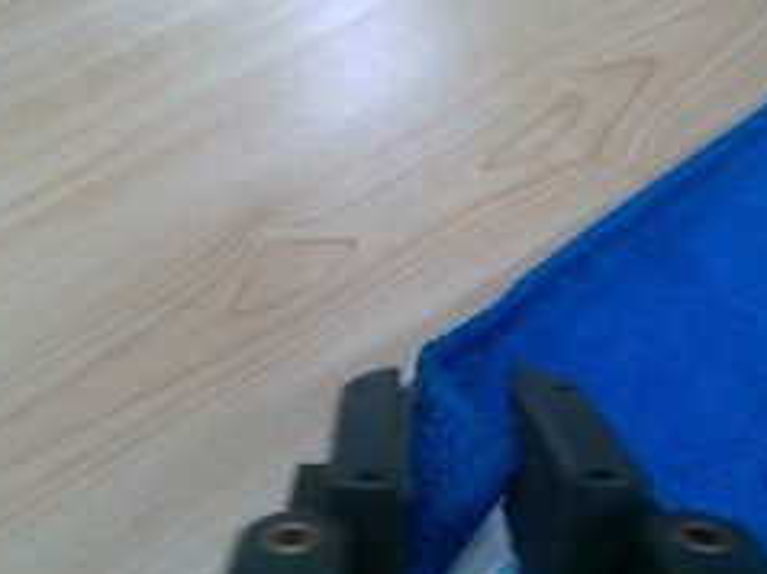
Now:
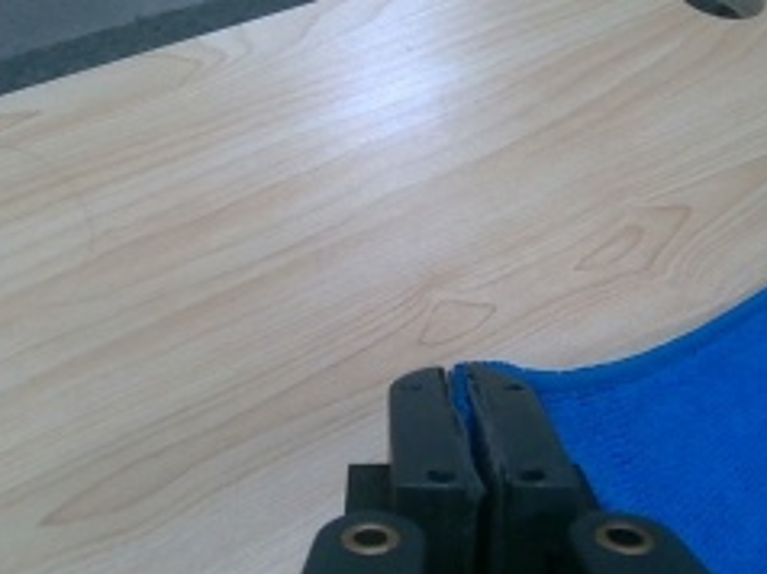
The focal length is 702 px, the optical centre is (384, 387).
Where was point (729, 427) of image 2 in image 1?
[744, 391]
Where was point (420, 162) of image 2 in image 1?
[248, 44]
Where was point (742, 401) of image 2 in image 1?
[761, 345]
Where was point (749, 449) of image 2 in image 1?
out of view
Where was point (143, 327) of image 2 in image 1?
out of view
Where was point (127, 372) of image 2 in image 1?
out of view
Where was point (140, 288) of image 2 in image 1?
out of view
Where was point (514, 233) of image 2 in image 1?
[386, 127]
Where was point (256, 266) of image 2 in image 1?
out of view
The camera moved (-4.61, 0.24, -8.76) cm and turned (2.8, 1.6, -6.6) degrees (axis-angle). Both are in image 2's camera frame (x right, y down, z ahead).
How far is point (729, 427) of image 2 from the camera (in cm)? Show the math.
Match in image 1: (744, 391)
Lens distortion: small
Corrected for the turn = (744, 391) rotated by (-2.8, -1.6, 6.6) degrees = (716, 465)
Shift in y = 465 - 427 = 38 px
Pixels from centre = 465 - 387 = 78 px
Depth = (focal length * move down - pixels from centre * move ahead) / shift = (702 * 0.24 - 78 * (-8.76)) / 38 = (168.48 - (-683.28)) / 38 = 851.76 / 38 = 22.4 cm
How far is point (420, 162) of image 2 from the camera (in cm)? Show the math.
Match in image 1: (248, 44)
Lens distortion: small
Corrected for the turn = (248, 44) rotated by (-2.8, -1.6, 6.6) degrees = (269, 70)
Shift in x = 269 - 420 = -151 px
Pixels from centre = 269 - 384 = -115 px
Depth = (focal length * move right - pixels from centre * move ahead) / shift = (702 * (-4.61) - (-115) * (-8.76)) / (-151) = (-3236.22 - 1007.4) / (-151) = -4243.62 / (-151) = 28.1 cm
